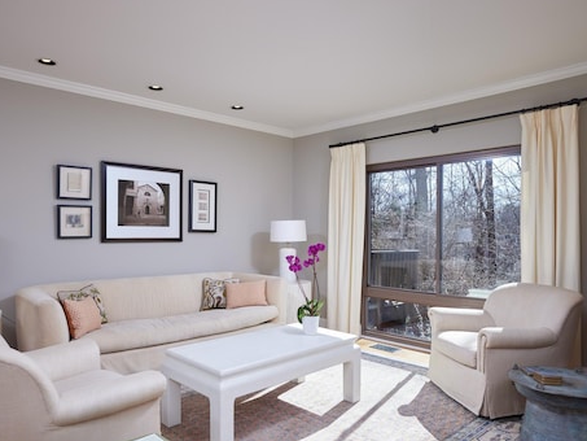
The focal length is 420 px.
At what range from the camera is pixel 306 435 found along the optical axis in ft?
8.30

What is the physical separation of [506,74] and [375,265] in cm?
236

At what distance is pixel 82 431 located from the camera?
5.36 feet

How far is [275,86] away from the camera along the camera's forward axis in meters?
4.04

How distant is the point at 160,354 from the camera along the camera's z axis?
10.7 ft

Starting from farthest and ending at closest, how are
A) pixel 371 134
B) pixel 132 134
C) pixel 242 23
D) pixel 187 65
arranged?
1. pixel 371 134
2. pixel 132 134
3. pixel 187 65
4. pixel 242 23

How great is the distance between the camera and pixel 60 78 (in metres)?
3.64

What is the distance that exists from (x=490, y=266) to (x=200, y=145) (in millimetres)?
3295

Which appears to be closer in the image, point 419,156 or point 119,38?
point 119,38

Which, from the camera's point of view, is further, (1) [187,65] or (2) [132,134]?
(2) [132,134]

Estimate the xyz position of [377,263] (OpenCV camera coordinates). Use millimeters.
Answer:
(996, 530, 5141)

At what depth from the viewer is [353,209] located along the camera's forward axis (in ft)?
16.7

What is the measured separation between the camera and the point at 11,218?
338 cm

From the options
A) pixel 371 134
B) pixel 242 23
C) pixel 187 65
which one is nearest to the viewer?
pixel 242 23

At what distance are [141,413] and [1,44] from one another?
2.82 m

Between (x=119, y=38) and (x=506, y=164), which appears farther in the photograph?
(x=506, y=164)

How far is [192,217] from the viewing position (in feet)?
15.3

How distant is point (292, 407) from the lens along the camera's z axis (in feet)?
9.59

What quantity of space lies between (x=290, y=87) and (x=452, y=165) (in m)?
1.87

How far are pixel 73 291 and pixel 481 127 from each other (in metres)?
4.08

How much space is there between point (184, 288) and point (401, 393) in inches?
88.6

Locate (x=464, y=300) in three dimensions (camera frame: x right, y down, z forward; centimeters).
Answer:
(170, 81, 435)

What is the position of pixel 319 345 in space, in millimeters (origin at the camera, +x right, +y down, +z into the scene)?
(170, 854, 2850)
